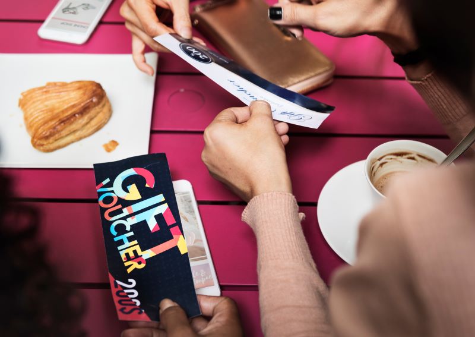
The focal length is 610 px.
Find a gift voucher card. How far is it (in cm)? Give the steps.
Position in the image: (248, 84)
Edge pixels: (155, 37), (321, 121)
Apparent size = √((321 - 155)² + (121 - 37)²) = 186 px
Physical size ≈ 20.9 cm
Distance from the camera = focal length × physical size / apparent size = 610 × 20.9 / 186 = 68.5 cm
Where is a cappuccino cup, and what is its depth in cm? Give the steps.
Position in the image: (398, 162)
Edge pixels: (366, 176), (437, 148)
Apparent size = √((437 - 366)² + (176 - 148)²) = 76 px
Physical size ≈ 8.1 cm
Distance from the camera = focal length × physical size / apparent size = 610 × 8.1 / 76 = 65.0 cm
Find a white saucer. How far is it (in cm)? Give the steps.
Position in the image: (345, 209)
Edge pixels: (338, 254), (353, 163)
Apparent size = √((353 - 338)² + (254 - 163)²) = 92 px
Physical size ≈ 10.1 cm
Distance from the camera = focal length × physical size / apparent size = 610 × 10.1 / 92 = 67.0 cm
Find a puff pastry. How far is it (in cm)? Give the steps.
Position in the image: (63, 113)
Edge pixels: (25, 122), (108, 101)
Apparent size = √((108 - 25)² + (122 - 101)²) = 86 px
Physical size ≈ 10.3 cm
Distance from the camera = focal length × physical size / apparent size = 610 × 10.3 / 86 = 73.1 cm
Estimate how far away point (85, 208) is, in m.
0.683
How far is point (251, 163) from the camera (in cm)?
62.4
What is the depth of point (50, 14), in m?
0.863
